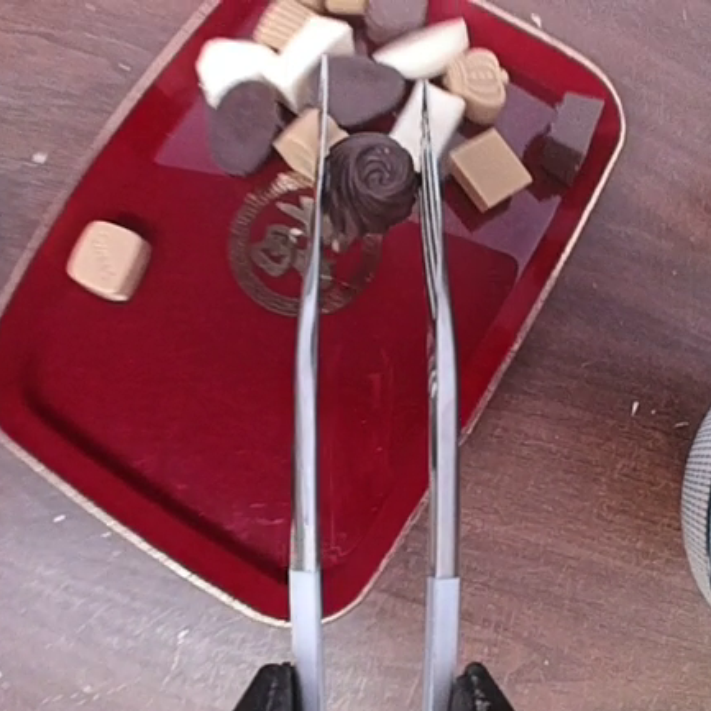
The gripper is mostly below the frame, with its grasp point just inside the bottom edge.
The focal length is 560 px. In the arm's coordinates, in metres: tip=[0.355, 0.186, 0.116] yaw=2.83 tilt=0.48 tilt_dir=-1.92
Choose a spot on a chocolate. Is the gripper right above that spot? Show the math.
Chocolate: pixel (245, 122)
Where the gripper would land: (368, 572)
Offset right in the image ≈ -0.040 m
Offset up in the image ≈ 0.155 m
Image right, in the arm's axes = (cos(yaw), sin(yaw)) = (cos(2.83), sin(2.83)) = (-0.952, 0.307)
Image up, in the arm's axes = (-sin(yaw), cos(yaw)) = (-0.307, -0.952)
Move = offset right · image right + offset up · image up = -0.040 · (-0.952, 0.307) + 0.155 · (-0.307, -0.952) = (-0.010, -0.160) m
Target = tip + move = (0.355, 0.186) + (-0.010, -0.160) = (0.345, 0.026) m
Distance to move = √((-0.010)² + (-0.160)²) = 0.160 m
Lined up (within 0.02 m)? 0.160 ≥ 0.02, so no
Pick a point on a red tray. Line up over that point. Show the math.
Red tray: pixel (150, 403)
Where the gripper would land: (368, 572)
Offset right in the image ≈ -0.078 m
Offset up in the image ≈ 0.058 m
Image right, in the arm's axes = (cos(yaw), sin(yaw)) = (cos(2.83), sin(2.83)) = (-0.952, 0.307)
Image up, in the arm's axes = (-sin(yaw), cos(yaw)) = (-0.307, -0.952)
Move = offset right · image right + offset up · image up = -0.078 · (-0.952, 0.307) + 0.058 · (-0.307, -0.952) = (0.056, -0.079) m
Target = tip + move = (0.355, 0.186) + (0.056, -0.079) = (0.411, 0.107) m
Distance to move = √(0.056² + (-0.079)²) = 0.097 m
Already lined up (within 0.02 m)? 0.097 ≥ 0.02, so no
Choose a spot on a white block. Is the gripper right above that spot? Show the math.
White block: pixel (321, 36)
Where the gripper would land: (368, 572)
Offset right in the image ≈ -0.013 m
Offset up in the image ≈ 0.190 m
Image right, in the arm's axes = (cos(yaw), sin(yaw)) = (cos(2.83), sin(2.83)) = (-0.952, 0.307)
Image up, in the arm's axes = (-sin(yaw), cos(yaw)) = (-0.307, -0.952)
Move = offset right · image right + offset up · image up = -0.013 · (-0.952, 0.307) + 0.190 · (-0.307, -0.952) = (-0.046, -0.185) m
Target = tip + move = (0.355, 0.186) + (-0.046, -0.185) = (0.309, 0.001) m
Distance to move = √((-0.046)² + (-0.185)²) = 0.191 m
Lined up (within 0.02 m)? 0.191 ≥ 0.02, so no
